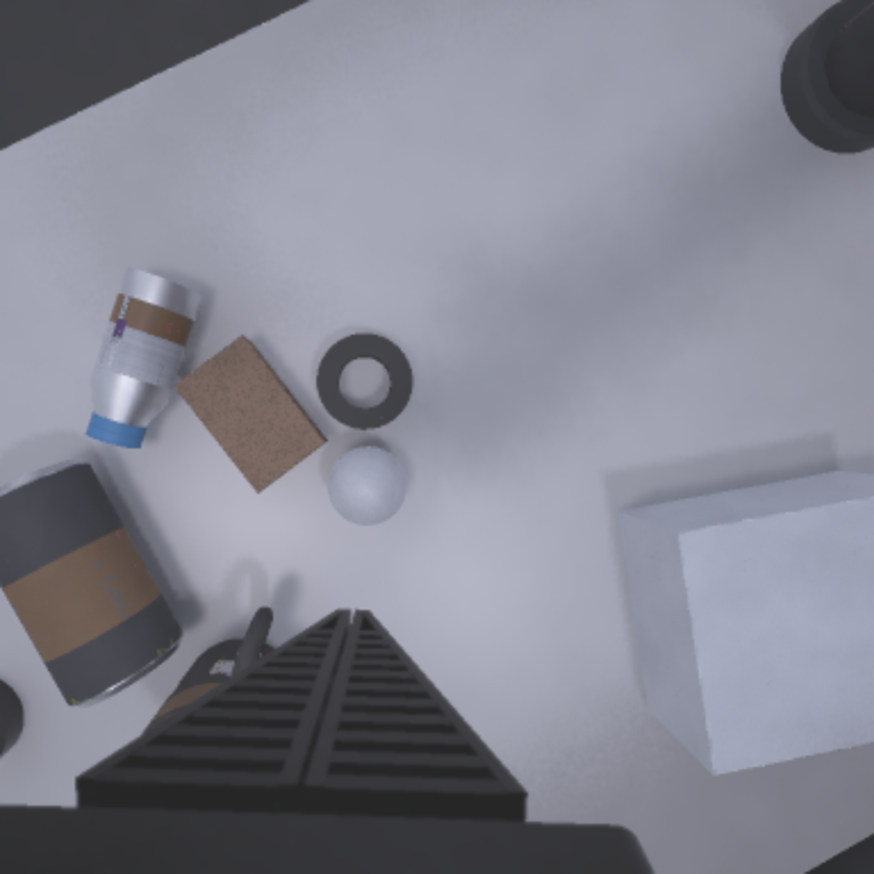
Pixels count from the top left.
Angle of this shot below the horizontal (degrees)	82
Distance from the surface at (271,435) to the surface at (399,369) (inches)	3
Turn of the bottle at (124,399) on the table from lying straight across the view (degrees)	72
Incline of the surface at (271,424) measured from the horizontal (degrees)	0
